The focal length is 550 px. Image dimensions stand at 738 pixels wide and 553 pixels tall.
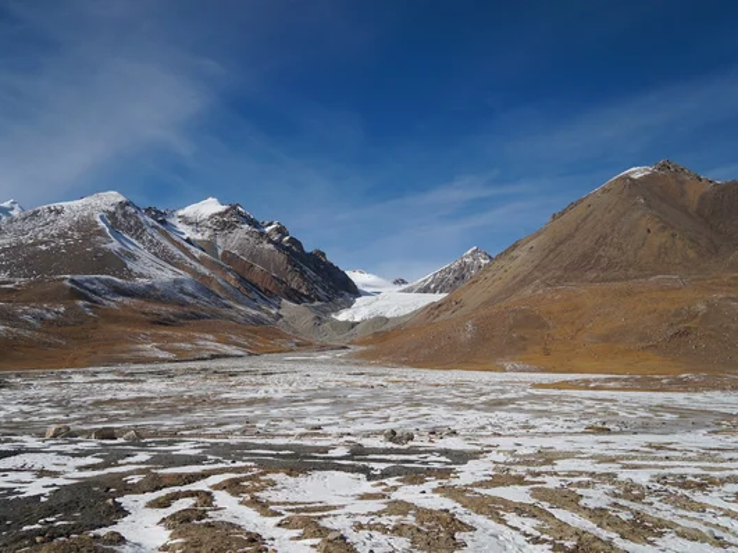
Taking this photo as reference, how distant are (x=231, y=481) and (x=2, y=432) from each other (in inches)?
694

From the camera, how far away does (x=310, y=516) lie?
11.7m

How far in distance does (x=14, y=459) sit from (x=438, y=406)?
2479 cm

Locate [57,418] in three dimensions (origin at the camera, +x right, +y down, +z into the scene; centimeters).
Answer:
(-1813, 831, 3134)

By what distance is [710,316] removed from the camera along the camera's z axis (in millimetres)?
69143

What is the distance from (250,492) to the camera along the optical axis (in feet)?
45.0

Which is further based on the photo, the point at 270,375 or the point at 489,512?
the point at 270,375

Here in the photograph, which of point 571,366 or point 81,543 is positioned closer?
point 81,543

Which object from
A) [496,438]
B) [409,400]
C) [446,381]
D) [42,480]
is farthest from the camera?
[446,381]

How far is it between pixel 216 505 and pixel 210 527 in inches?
73.5

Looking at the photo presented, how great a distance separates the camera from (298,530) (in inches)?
422

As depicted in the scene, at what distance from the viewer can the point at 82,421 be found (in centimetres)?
2980

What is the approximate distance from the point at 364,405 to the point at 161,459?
2076 cm

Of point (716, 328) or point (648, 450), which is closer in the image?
point (648, 450)

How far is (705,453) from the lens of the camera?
1926cm

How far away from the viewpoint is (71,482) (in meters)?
14.8

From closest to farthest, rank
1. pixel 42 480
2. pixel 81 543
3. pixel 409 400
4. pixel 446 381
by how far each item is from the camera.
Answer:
1. pixel 81 543
2. pixel 42 480
3. pixel 409 400
4. pixel 446 381

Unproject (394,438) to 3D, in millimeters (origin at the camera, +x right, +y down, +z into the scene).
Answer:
(1028, 6717, 22603)

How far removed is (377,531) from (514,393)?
35406mm

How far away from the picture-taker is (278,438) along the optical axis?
2370 cm

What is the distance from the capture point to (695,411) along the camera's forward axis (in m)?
32.4

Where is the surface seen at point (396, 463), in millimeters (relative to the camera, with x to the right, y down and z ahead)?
(904, 6133, 17881)

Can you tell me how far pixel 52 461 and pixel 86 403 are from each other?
24206mm
